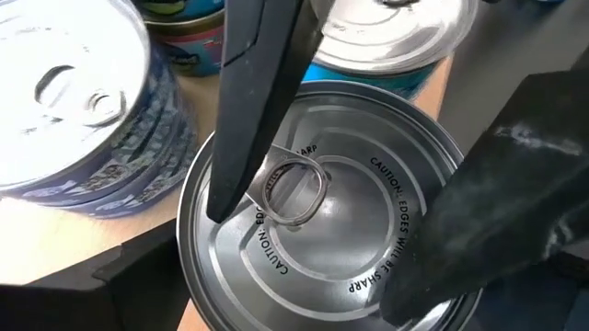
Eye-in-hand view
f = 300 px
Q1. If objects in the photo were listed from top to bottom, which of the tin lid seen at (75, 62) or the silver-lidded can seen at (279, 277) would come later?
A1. the silver-lidded can

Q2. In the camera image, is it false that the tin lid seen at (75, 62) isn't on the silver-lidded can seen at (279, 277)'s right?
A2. no

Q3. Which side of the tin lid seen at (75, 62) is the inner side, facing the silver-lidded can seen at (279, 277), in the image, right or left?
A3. right

